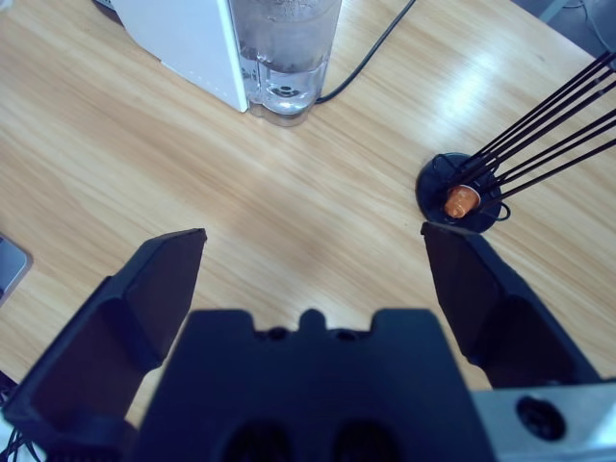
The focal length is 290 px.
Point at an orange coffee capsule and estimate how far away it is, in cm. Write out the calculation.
Position in the image: (463, 199)
Edges: (451, 188), (468, 211)
Apparent span = sqrt((468 - 451)^2 + (211 - 188)^2) = 29 px
Real span: about 3.3 cm
Depth = focal length * real span / apparent span = 290 * 3.3 / 29 = 33.0 cm
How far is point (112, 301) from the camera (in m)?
0.068
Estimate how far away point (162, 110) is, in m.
0.346
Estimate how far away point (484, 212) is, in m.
0.353
